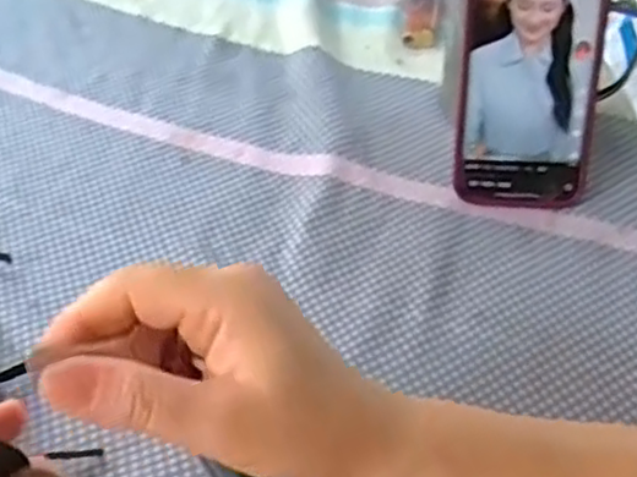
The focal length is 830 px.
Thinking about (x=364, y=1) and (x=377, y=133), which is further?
(x=364, y=1)

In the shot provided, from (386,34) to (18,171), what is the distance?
0.915ft

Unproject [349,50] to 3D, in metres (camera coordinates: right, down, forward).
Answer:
(0.023, -0.134, 0.624)

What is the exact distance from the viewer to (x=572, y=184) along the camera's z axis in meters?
0.484

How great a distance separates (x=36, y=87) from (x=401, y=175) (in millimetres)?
265

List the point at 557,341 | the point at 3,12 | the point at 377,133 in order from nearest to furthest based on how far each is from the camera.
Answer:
1. the point at 557,341
2. the point at 377,133
3. the point at 3,12

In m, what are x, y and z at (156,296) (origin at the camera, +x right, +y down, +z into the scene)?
(-0.051, 0.019, 0.264)

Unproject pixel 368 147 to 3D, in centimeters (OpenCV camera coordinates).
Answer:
(3.2, -5.6, 53.2)

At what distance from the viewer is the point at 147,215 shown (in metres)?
0.496

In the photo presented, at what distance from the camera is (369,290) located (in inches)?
17.43

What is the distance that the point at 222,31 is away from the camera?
647 millimetres

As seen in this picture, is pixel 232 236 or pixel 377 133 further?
pixel 377 133

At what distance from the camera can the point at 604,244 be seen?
46.7cm

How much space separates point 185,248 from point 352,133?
136mm

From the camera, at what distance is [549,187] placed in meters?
0.487

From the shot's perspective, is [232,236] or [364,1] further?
[364,1]

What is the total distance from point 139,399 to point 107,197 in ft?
0.939

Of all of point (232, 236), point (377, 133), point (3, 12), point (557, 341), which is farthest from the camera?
point (3, 12)

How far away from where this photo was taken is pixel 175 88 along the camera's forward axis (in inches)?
23.20

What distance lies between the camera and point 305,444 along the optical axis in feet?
0.829

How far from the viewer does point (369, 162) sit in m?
0.523

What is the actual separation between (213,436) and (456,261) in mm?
247

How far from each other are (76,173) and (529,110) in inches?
10.76
